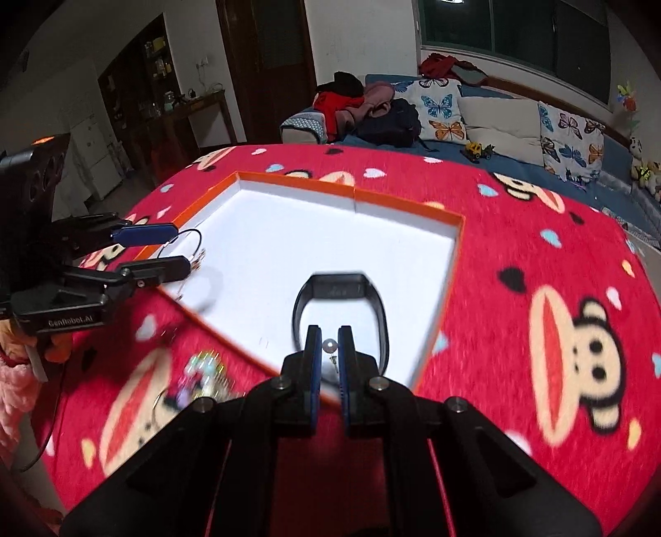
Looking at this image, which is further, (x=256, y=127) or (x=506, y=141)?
(x=256, y=127)

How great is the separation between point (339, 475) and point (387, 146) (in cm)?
135.8

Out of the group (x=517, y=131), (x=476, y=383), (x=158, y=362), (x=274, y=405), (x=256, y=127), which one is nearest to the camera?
(x=274, y=405)

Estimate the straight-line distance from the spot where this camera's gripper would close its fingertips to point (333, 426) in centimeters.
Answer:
6.4

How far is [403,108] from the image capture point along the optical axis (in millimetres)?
1188

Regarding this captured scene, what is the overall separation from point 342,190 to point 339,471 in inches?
10.04

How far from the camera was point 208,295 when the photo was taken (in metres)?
0.217

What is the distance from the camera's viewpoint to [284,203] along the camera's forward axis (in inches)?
11.83

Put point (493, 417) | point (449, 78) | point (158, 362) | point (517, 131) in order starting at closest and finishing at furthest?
point (493, 417)
point (158, 362)
point (517, 131)
point (449, 78)

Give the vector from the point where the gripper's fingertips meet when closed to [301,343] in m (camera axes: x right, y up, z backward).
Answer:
(-0.023, -0.017, -0.047)

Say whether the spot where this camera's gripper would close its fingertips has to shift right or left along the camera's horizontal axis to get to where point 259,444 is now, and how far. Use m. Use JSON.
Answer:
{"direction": "left", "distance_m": 0.021}

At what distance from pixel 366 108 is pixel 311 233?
1.317m

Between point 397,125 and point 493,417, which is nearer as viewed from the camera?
point 493,417

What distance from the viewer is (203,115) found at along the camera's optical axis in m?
2.160

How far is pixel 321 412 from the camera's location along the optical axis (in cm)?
14.6

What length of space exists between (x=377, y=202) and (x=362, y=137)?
118.9cm

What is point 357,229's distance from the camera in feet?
0.829

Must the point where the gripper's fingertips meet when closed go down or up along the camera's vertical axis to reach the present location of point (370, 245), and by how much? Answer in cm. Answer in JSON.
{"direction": "up", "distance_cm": 5.9}

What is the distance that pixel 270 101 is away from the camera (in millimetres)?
1976

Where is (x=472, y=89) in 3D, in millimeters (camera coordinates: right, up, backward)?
(908, 1158, -1127)

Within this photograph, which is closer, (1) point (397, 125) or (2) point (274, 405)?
(2) point (274, 405)

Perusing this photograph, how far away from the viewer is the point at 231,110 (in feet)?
6.720

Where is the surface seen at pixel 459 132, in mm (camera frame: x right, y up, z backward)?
(765, 818, -1218)

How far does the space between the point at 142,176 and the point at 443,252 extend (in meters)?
4.088

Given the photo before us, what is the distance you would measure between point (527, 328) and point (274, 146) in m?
0.517

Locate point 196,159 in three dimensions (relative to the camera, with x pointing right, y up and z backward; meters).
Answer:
(-1.671, 1.356, -2.589)

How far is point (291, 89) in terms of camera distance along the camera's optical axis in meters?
1.817
